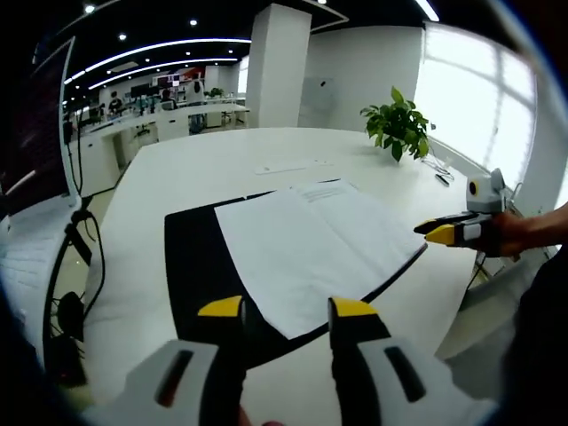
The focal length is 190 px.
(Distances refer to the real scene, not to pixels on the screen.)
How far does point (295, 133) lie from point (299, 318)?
0.980 metres

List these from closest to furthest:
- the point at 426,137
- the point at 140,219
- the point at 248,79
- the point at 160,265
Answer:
the point at 160,265
the point at 140,219
the point at 426,137
the point at 248,79

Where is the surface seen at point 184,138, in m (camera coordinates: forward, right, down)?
(0.813, -0.531, -0.386)

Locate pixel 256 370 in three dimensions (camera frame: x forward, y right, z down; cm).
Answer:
(15.1, -3.4, 17.5)

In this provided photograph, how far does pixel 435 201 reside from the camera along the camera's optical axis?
0.533 metres

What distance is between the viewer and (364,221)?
0.372 m

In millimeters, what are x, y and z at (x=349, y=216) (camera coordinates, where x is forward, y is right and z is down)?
(383, 134, 6)

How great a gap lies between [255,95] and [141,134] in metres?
3.725

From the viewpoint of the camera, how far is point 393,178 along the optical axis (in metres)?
0.632

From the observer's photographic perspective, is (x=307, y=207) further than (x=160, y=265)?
Yes

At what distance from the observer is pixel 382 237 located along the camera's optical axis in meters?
0.335

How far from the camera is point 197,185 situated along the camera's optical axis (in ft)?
1.463

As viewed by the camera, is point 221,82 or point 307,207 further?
point 221,82

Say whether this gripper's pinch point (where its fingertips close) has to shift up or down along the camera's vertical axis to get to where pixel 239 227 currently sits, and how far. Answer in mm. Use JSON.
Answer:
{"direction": "up", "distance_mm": 32}

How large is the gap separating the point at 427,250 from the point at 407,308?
0.581 feet

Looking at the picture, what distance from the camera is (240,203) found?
393 millimetres

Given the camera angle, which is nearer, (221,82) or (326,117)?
(326,117)

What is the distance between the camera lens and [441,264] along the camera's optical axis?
0.291 metres

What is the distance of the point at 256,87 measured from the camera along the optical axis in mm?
2366

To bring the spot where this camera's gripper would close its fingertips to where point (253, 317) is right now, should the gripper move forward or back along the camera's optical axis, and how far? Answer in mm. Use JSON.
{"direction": "forward", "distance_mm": 91}

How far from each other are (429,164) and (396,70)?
6.019ft

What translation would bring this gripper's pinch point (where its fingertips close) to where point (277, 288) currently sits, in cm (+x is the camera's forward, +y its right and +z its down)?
(12.6, -1.6, 4.5)

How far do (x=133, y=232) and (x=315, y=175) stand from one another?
1.651 ft

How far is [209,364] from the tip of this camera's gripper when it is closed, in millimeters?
76

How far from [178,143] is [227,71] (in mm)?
7228

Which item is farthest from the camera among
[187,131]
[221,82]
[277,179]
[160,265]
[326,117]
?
[221,82]

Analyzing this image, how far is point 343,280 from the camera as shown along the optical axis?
254mm
